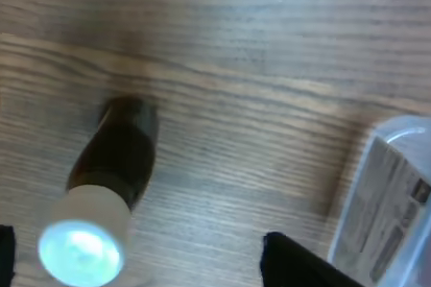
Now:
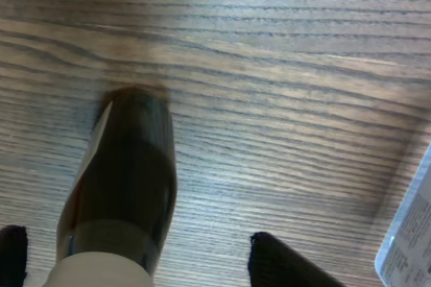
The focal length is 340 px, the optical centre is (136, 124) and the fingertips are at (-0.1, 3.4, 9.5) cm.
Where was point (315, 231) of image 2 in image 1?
[278, 225]
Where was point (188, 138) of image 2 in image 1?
[172, 139]
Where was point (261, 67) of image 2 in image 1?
[229, 84]
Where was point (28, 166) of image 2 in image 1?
[43, 156]
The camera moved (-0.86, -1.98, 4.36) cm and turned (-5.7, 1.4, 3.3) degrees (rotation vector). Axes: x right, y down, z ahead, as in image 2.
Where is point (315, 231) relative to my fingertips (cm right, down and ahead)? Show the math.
Same point in image 1: (278, 225)
Lens distortion: small
With the camera's turn undone = (278, 225) rotated by (5.7, -1.4, -3.3) degrees = (270, 181)
Shift in y = 181 - 231 = -50 px
Pixels from centre = 181 - 124 = 57 px
Depth = (focal length * move down - pixels from centre * move ahead) / shift = (340 * (-1.98) - 57 * 4.36) / (-50) = (-673.2 - 248.52) / (-50) = -921.72 / (-50) = 18.4 cm
Right of the camera ≈ 9.8 cm
Down from the camera ≈ 5.9 cm
Offset = (right, down, depth) - fingertips = (9.8, 5.9, 18.4) - (-0.1, 3.4, 9.5) = (9.9, 2.5, 8.9) cm
Between the fingers? no
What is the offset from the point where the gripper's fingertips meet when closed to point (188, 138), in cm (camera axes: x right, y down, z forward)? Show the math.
Same point in image 1: (172, 139)
Lens distortion: small
With the camera's turn undone = (172, 139) rotated by (5.7, -1.4, -3.3) degrees = (163, 103)
Shift in y = 103 - 138 = -35 px
Pixels from centre = 103 - 124 = -21 px
Depth = (focal length * move down - pixels from centre * move ahead) / shift = (340 * (-1.98) - (-21) * 4.36) / (-35) = (-673.2 - (-91.56)) / (-35) = -581.64 / (-35) = 16.6 cm
Right of the camera = (x - centre x) * depth / focal length = (188 - 136) * 16.6 / 340 = 2.5 cm
Down from the camera = (y - centre y) * depth / focal length = (138 - 124) * 16.6 / 340 = 0.7 cm
Offset = (right, down, depth) - fingertips = (2.5, 0.7, 16.6) - (-0.1, 3.4, 9.5) = (2.6, -2.7, 7.1) cm
Between the fingers? no
